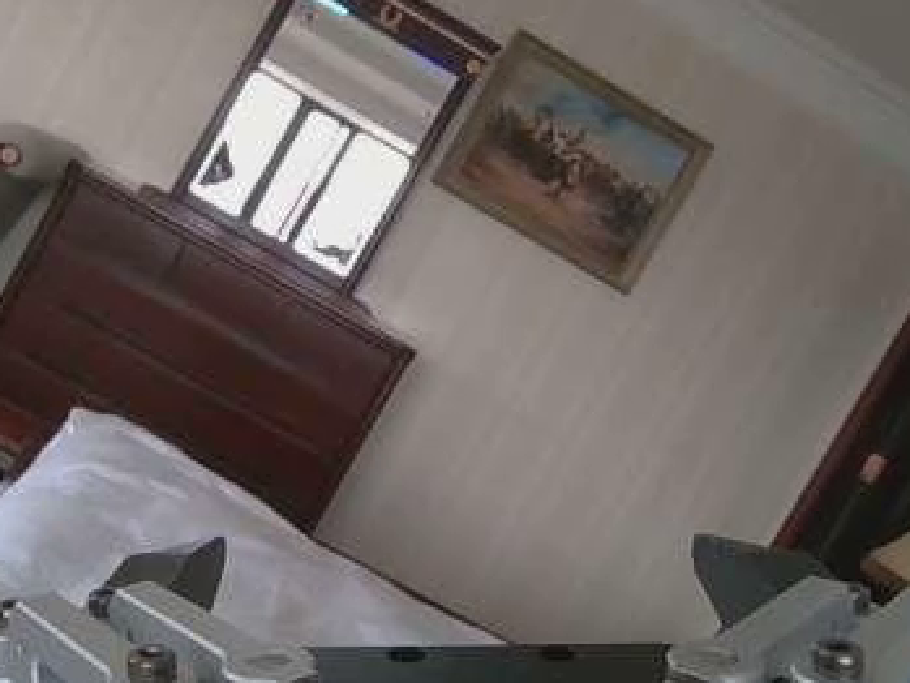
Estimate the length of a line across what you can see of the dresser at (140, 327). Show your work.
Real span ≈ 112.8 cm
Edge pixels: (22, 264), (360, 444)
Span in pixels = √((360 - 22)² + (444 - 264)²) = 383 px
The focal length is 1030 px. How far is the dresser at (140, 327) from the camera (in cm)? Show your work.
Depth = focal length × real span / span in pixels = 1030 × 112.8 / 383 = 303.4 cm
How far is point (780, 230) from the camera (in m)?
3.678
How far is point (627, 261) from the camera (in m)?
3.631
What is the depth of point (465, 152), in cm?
354.0
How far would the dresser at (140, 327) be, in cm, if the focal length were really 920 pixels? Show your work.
Depth = focal length × real span / span in pixels = 920 × 112.8 / 383 = 271.0 cm
